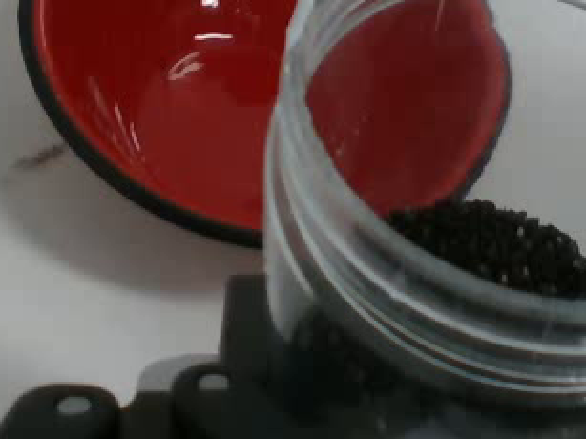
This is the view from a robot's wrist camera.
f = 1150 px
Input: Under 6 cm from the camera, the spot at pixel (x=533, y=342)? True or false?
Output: False.
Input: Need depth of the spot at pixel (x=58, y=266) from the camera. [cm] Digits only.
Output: 37.0
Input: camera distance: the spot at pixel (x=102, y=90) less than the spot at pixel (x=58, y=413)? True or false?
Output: False.
